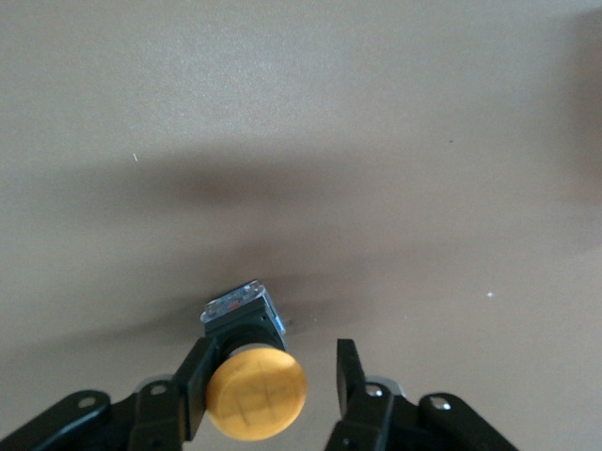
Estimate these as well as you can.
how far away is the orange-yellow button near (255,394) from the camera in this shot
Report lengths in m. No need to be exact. roughly 0.13m
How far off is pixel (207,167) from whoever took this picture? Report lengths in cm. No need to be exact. roughly 19cm
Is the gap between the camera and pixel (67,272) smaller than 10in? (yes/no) yes
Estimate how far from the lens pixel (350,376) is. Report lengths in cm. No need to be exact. roughly 13cm
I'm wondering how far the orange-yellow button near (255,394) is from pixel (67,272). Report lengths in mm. roughly 127mm
